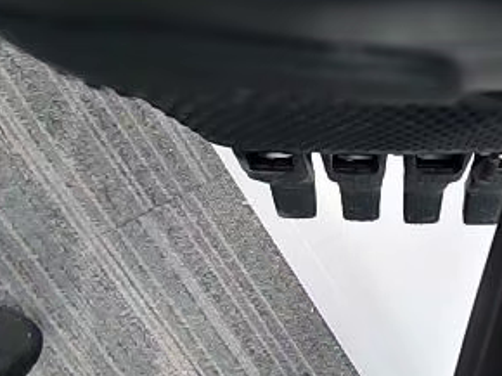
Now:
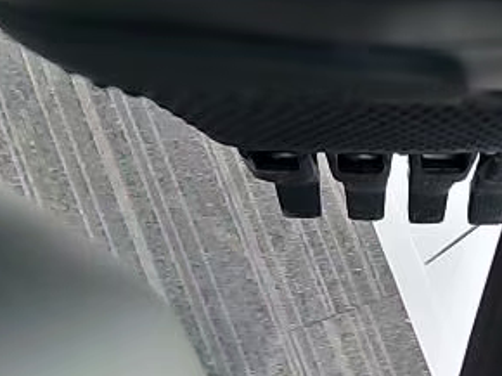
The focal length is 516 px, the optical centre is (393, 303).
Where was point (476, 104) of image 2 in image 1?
on the gripper
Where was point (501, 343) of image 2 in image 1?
on the gripper
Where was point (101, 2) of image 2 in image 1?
on the gripper
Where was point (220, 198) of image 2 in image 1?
out of view
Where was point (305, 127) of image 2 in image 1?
on the gripper
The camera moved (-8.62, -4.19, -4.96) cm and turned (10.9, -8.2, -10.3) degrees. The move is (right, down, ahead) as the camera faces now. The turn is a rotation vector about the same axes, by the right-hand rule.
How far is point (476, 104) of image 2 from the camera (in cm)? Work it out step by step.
Match in image 1: it moves with the camera, so can't triangulate
Depth by eye ~ 6.4 cm
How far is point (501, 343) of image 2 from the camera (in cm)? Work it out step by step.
Match in image 1: it moves with the camera, so can't triangulate
Depth by eye ~ 5.2 cm
